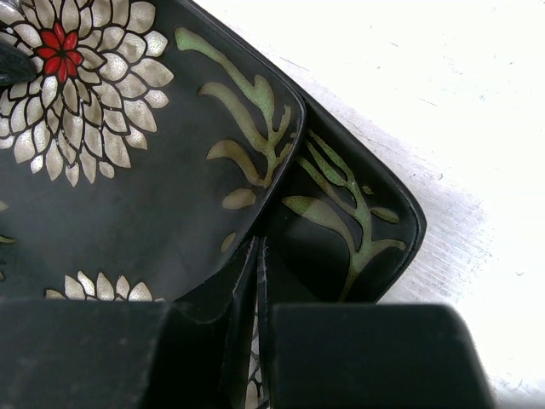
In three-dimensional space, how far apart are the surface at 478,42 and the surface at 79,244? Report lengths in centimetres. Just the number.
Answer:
21.1
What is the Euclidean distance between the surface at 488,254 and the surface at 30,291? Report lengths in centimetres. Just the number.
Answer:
23.9
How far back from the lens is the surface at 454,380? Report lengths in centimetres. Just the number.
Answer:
2.9
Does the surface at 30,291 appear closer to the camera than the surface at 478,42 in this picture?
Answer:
no
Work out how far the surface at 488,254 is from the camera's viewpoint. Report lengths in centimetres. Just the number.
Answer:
12.0
